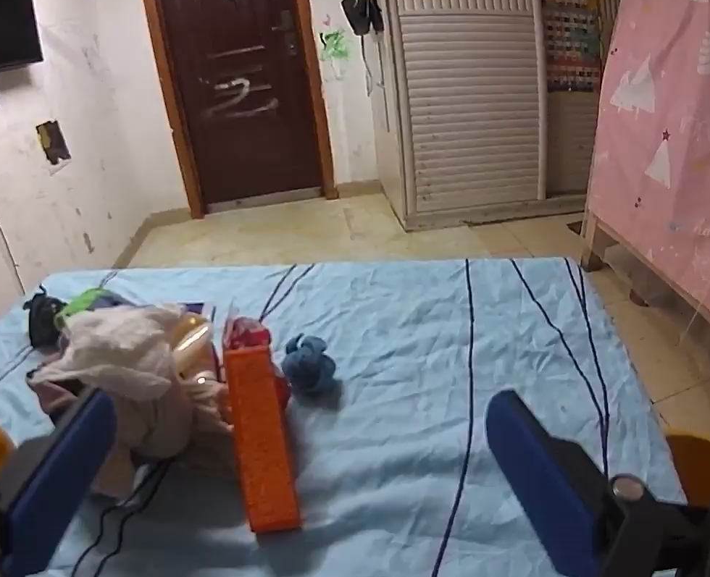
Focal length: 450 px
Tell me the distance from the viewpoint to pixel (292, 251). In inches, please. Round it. That's 84 in.
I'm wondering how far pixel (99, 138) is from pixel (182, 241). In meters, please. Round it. I'd say 0.75 m.
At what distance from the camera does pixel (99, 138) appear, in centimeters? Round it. Looks like 196 cm.
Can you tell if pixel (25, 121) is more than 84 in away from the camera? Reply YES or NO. NO.
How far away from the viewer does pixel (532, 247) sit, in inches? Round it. I'd say 77 in.
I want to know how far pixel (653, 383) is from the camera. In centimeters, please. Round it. Somewhere near 117 cm.
